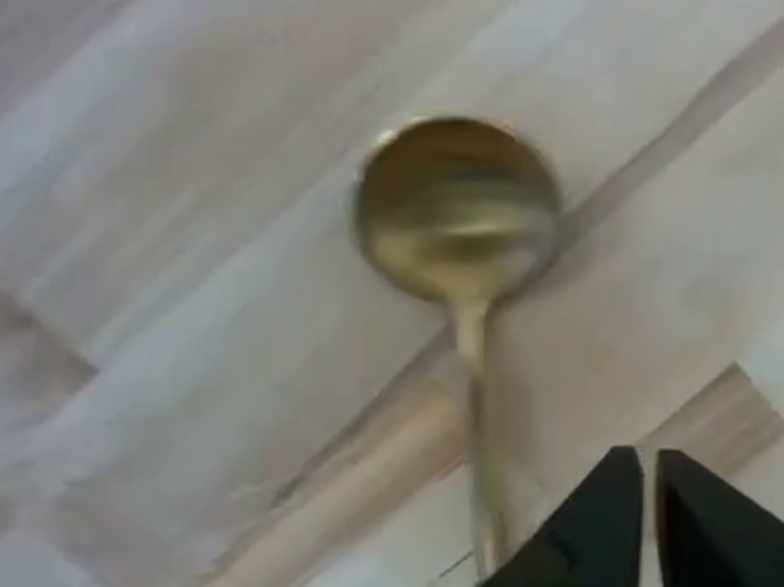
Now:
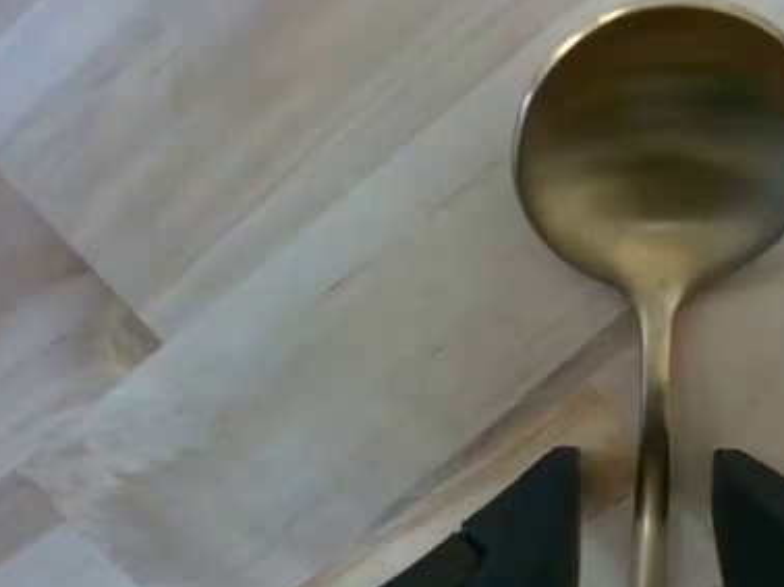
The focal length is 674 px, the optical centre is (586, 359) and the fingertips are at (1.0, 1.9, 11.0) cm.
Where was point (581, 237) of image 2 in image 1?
[410, 270]
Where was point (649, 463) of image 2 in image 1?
[478, 430]
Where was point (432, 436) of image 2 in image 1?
[315, 426]
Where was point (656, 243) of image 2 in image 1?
[464, 270]
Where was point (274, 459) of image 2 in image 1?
[190, 456]
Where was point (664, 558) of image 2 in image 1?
[500, 505]
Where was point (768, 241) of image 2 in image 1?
[541, 265]
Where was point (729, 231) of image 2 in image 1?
[514, 257]
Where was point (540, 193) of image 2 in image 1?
[377, 242]
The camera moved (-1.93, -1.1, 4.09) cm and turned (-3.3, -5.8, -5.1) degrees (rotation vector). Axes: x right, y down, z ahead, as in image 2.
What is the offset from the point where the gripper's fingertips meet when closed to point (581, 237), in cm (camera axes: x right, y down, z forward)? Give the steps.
Same point in image 1: (410, 270)
Lens distortion: small
Corrected for the turn = (410, 270) rotated by (3.3, 5.8, 5.1) degrees = (490, 220)
Shift in x = 490 - 581 = -91 px
Pixels from centre = 490 - 586 = -96 px
Depth = (focal length · move right - pixels from centre · move ahead) / shift = (674 · (-1.93) - (-96) · 4.09) / (-91) = (-1300.82 - (-392.64)) / (-91) = -908.18 / (-91) = 10.0 cm
Right of the camera = (x - centre x) · depth / focal length = (581 - 586) · 10.0 / 674 = -0.1 cm
Down from the camera = (y - centre y) · depth / focal length = (237 - 359) · 10.0 / 674 = -1.8 cm
Offset = (right, down, depth) - fingertips = (-0.1, -1.8, 10.0) - (1.0, 1.9, 11.0) = (-1.1, -3.7, -1.0) cm
Is that point where the fingertips would close? no
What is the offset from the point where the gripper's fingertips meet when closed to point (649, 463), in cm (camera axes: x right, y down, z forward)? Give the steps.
Same point in image 1: (478, 430)
Lens distortion: small
Corrected for the turn = (478, 430) rotated by (3.3, 5.8, 5.1) degrees = (543, 384)
Shift in x = 543 - 649 = -106 px
Pixels from centre = 543 - 586 = -43 px
Depth = (focal length · move right - pixels from centre · move ahead) / shift = (674 · (-1.93) - (-43) · 4.09) / (-106) = (-1300.82 - (-175.87)) / (-106) = -1124.95 / (-106) = 10.6 cm
Right of the camera = (x - centre x) · depth / focal length = (649 - 586) · 10.6 / 674 = 1.0 cm
Down from the camera = (y - centre y) · depth / focal length = (463 - 359) · 10.6 / 674 = 1.6 cm
Offset = (right, down, depth) - fingertips = (1.0, 1.6, 10.6) - (1.0, 1.9, 11.0) = (0.0, -0.3, -0.4) cm
Is that point where the fingertips would close? yes
